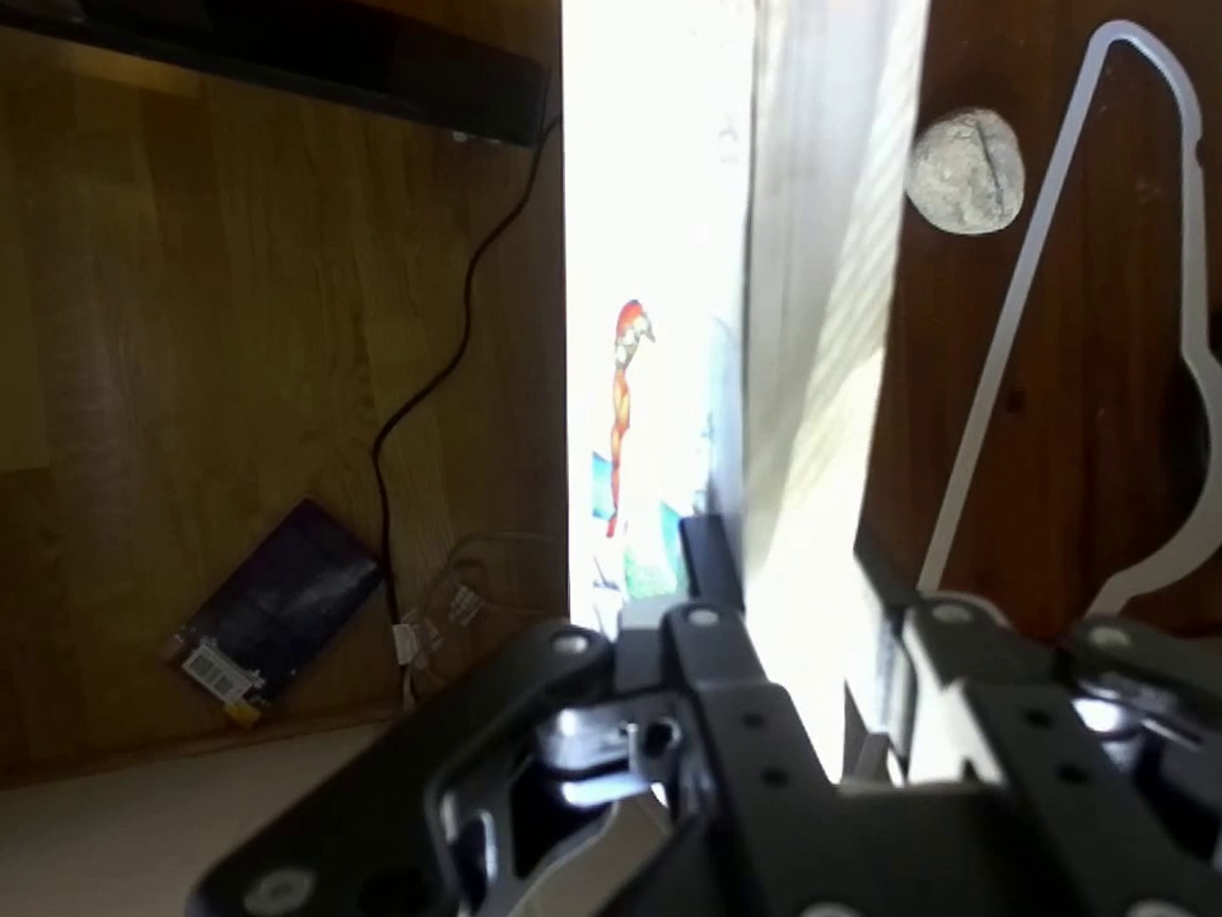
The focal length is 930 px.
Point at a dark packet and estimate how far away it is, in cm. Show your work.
Location: (283, 611)
Opposite edges: (205, 689), (350, 532)
Size in the image = √((350 - 205)² + (689 - 532)²) = 214 px
Real size ≈ 19.4 cm
Depth = focal length · real size / size in the image = 930 · 19.4 / 214 = 84.3 cm
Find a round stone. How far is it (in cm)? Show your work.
Location: (970, 172)
Opposite edges: (965, 108), (965, 234)
Size in the image = 234 - 108 = 126 px
Real size ≈ 5.9 cm
Depth = focal length · real size / size in the image = 930 · 5.9 / 126 = 43.5 cm
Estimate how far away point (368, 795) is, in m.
0.09
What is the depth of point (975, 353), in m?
0.47
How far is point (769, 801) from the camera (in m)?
0.09
